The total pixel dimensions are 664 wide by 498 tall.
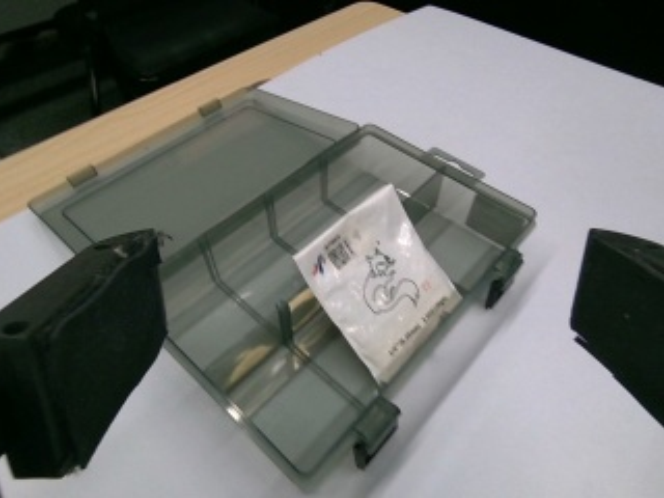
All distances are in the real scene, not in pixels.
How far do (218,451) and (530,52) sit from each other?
48.2 cm

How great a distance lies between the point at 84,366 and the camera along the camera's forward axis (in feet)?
0.221

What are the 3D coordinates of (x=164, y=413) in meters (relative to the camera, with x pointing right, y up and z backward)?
(-0.083, -0.082, -0.225)

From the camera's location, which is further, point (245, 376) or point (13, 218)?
point (13, 218)

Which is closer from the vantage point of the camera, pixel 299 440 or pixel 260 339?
pixel 299 440

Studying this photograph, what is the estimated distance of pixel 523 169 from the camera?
13.78 inches

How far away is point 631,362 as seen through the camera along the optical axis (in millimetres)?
77

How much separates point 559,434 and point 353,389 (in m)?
0.104

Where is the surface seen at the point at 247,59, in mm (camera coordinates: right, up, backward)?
(-91, 206, -490)

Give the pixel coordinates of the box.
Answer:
[212, 208]

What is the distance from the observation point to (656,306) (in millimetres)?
73

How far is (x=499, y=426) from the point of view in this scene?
22.2 centimetres

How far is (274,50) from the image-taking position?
0.503 m

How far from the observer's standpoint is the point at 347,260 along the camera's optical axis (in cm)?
23.6

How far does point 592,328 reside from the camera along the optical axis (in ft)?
0.283

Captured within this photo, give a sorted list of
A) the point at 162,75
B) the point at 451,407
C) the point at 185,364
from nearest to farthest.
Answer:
1. the point at 185,364
2. the point at 451,407
3. the point at 162,75

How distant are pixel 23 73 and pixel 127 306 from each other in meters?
1.928

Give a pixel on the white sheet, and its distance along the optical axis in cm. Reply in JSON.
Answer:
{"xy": [563, 133], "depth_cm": 38.2}

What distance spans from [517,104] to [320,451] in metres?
0.348

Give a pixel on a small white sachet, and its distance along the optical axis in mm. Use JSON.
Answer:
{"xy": [374, 277], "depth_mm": 240}
